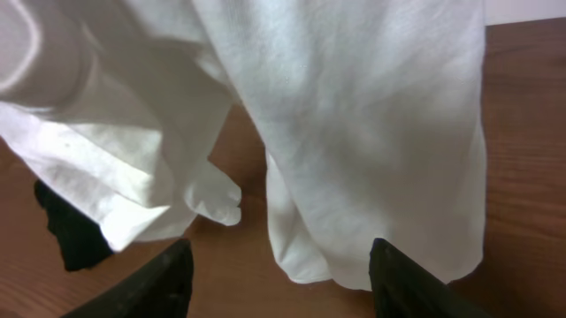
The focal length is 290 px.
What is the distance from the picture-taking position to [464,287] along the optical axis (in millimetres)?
238

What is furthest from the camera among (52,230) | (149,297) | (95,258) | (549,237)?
(52,230)

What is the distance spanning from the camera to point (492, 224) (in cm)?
26.2

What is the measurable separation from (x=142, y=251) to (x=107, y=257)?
47 millimetres

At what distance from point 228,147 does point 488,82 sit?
14.51 inches

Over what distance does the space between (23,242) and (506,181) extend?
25.21 inches

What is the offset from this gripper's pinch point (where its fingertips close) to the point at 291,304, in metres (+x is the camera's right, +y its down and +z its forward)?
(0.011, 0.103, 0.173)

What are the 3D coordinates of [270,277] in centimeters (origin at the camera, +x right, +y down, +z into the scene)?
(-1.0, 12.2, 29.0)

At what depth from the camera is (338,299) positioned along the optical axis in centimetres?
25.9

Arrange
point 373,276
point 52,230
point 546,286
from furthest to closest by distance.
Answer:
point 52,230 > point 546,286 > point 373,276

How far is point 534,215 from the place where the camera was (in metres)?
0.257

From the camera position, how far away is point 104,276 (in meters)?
0.347

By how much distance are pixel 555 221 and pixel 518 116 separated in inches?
5.29

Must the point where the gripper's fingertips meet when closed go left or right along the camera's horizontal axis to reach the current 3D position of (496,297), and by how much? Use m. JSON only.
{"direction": "right", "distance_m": 0.173}

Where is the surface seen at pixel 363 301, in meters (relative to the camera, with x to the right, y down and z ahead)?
(0.074, 0.127, 0.252)

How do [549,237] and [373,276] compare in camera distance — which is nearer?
[373,276]

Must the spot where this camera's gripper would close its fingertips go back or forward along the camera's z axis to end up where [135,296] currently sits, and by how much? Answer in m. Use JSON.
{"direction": "back", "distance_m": 0.035}

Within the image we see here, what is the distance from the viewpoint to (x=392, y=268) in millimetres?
78

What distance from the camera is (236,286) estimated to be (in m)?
0.294

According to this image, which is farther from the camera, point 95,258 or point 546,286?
point 95,258

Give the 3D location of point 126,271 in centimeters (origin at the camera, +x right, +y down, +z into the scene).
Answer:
(-18.6, 13.7, 34.3)

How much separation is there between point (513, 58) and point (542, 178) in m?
0.202

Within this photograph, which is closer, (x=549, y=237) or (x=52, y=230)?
(x=549, y=237)

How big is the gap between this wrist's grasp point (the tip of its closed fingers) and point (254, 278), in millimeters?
220

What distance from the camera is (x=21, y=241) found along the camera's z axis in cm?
43.3

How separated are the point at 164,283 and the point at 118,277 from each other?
0.333 meters

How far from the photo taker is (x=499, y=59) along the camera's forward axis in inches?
15.53
